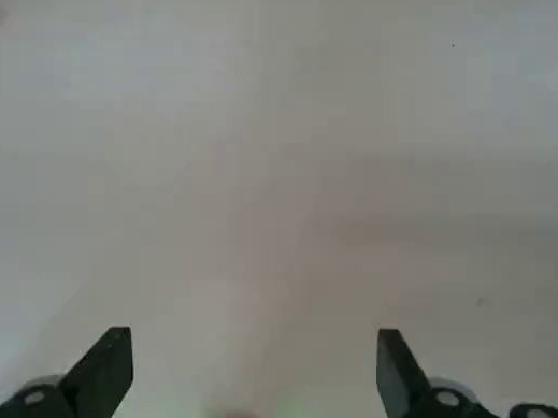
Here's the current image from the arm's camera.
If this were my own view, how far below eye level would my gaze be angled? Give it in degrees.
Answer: approximately 76°
